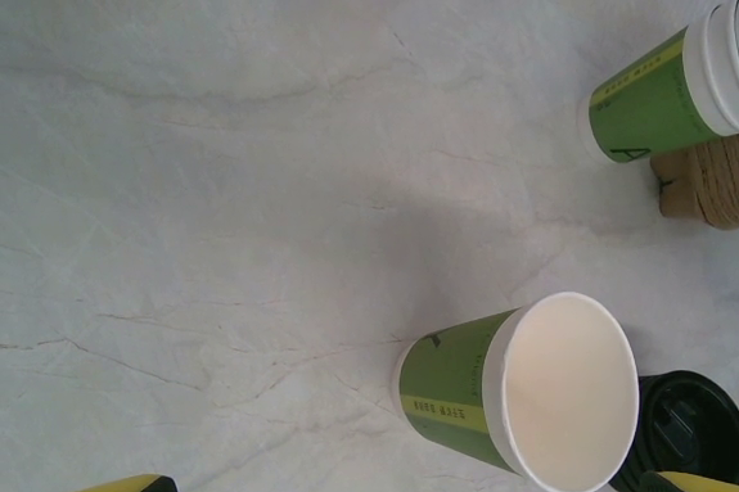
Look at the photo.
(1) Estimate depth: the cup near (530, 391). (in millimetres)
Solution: 292 mm
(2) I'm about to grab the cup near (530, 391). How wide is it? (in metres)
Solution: 0.112 m
